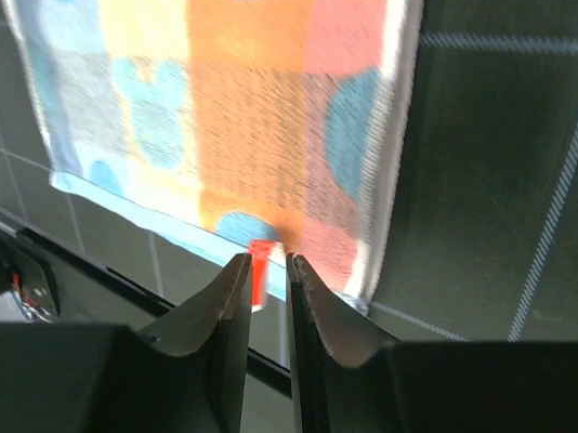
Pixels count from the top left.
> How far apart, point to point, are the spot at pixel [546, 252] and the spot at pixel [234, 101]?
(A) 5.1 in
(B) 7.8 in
(A) 5.1 in
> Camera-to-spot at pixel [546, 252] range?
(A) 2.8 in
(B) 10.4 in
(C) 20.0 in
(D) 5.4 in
(D) 5.4 in
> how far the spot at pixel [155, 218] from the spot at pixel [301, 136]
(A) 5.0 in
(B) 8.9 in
(A) 5.0 in
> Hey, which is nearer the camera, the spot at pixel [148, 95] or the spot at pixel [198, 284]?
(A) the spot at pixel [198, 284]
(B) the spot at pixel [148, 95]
(B) the spot at pixel [148, 95]
